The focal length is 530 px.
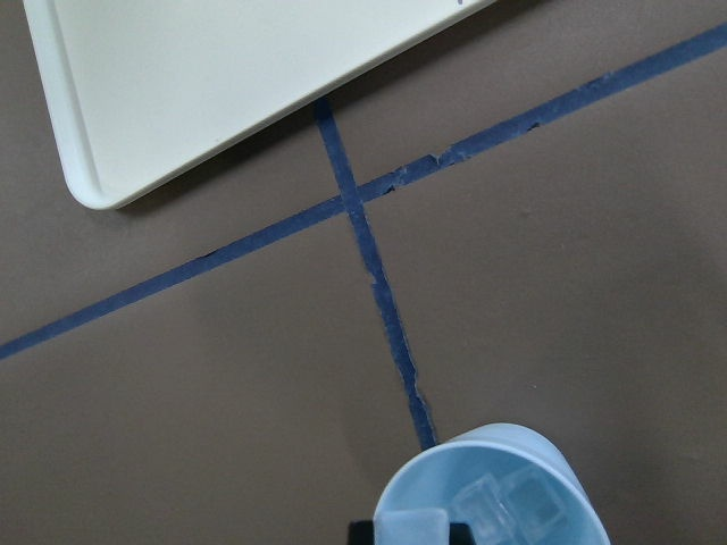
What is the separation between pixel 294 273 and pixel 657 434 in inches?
7.45

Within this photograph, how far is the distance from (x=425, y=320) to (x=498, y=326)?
3.5 centimetres

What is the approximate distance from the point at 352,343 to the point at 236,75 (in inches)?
6.76

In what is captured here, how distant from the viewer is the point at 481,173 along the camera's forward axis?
0.845 ft

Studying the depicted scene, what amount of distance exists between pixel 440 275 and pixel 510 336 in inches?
1.76

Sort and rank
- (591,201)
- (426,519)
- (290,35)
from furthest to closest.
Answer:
(290,35) → (591,201) → (426,519)

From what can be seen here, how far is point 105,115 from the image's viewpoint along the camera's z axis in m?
0.345

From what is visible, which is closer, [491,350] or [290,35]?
[491,350]

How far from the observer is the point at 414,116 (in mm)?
271

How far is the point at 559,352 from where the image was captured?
240 millimetres

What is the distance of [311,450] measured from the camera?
0.279 metres

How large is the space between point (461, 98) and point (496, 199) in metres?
0.055

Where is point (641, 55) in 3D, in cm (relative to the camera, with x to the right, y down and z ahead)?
(12.4, -9.7, 23.6)

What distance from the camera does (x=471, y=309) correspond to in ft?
0.837

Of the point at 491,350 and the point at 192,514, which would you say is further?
the point at 192,514

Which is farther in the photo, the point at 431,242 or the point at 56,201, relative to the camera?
the point at 56,201

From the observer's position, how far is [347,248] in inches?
11.01

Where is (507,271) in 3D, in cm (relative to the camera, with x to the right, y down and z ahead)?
(6.8, 0.1, 25.0)

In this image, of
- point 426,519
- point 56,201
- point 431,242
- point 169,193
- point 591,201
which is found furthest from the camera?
point 56,201

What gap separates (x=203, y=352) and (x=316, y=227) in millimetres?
101

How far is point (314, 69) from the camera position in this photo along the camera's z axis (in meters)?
0.291

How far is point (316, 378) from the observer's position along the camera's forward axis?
11.07 inches

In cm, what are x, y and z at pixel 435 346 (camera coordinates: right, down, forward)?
(3.5, 3.8, 26.0)
